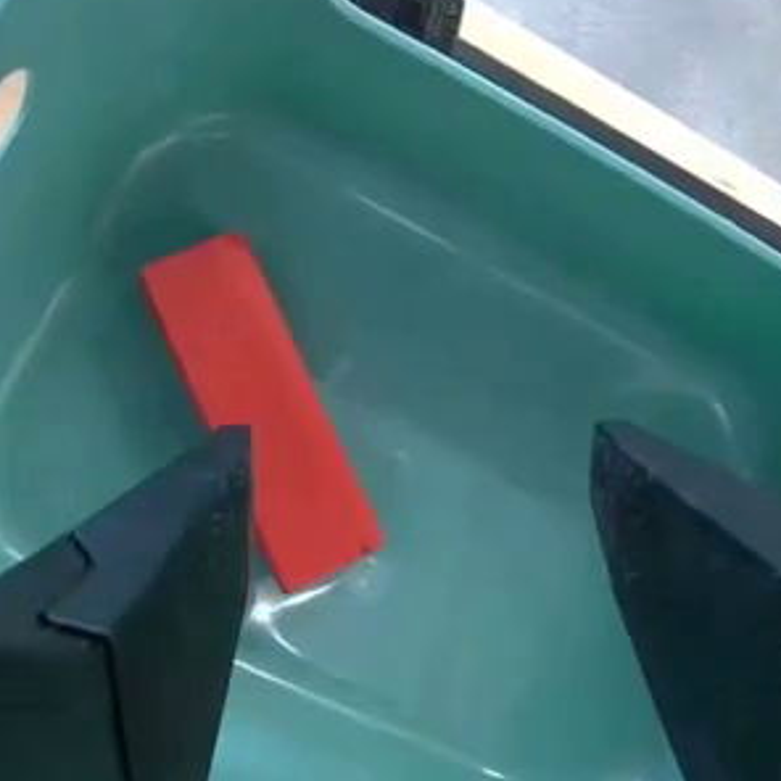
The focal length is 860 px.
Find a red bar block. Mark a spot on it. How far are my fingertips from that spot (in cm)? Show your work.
Where the fingertips would meet: pixel (436, 458), depth ≈ 10.9 cm
Red bar block: pixel (209, 291), depth ≈ 19.0 cm
Forward = object depth - fingertip depth = 19.0 - 10.9 = 8.1 cm
Right of the fingertips ≈ -4.2 cm
Down from the fingertips ≈ -2.3 cm
Total distance = sqrt(forward^2 + right^2 + down^2) = sqrt(8.1^2 + (-4.2)^2 + (-2.3)^2) = 9.4 cm
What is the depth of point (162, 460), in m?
0.197
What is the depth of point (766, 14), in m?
1.358
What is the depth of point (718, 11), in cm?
133.4
